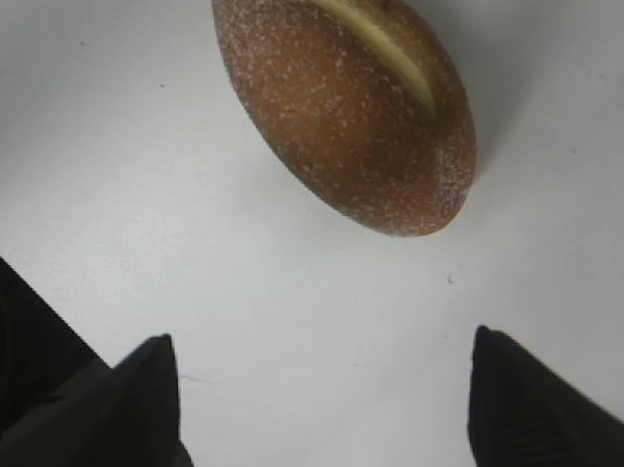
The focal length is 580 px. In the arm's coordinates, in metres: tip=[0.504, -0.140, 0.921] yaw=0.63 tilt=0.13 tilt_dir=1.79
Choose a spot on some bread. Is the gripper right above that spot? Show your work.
Bread: at (344, 79)
Where the gripper would land: (302, 214)
Gap right in the image ≈ 0.011 m
Gap up in the image ≈ 0.058 m
Image right, in the arm's axes = (cos(yaw), sin(yaw)) = (cos(0.63), sin(0.63)) = (0.808, 0.589)
Image up, in the arm's axes = (-sin(yaw), cos(yaw)) = (-0.589, 0.808)
Move = gap right × image right + gap up × image up = 0.011 × (0.808, 0.589) + 0.058 × (-0.589, 0.808) = (-0.025, 0.053) m
Target = tip + move = (0.504, -0.140) + (-0.025, 0.053) = (0.479, -0.087) m
Length of the move = √((-0.025)² + 0.053²) = 0.059 m
Lined up (within 0.02 m)? 0.059 ≥ 0.02, so no
